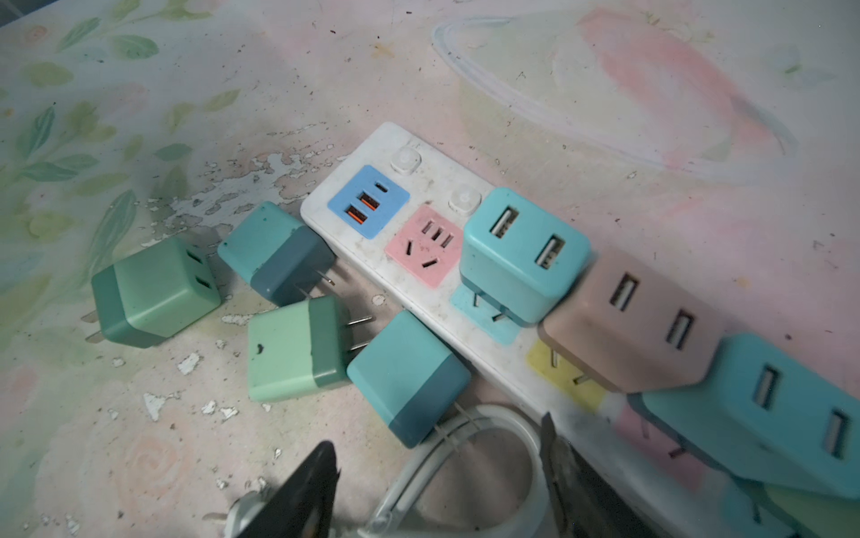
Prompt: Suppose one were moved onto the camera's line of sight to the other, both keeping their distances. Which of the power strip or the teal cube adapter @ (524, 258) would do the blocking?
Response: the teal cube adapter

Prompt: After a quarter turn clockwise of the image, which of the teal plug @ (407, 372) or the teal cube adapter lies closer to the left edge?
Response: the teal plug

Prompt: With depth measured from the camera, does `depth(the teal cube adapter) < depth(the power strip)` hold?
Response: yes

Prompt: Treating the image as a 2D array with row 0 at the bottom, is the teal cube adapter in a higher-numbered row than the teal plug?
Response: yes

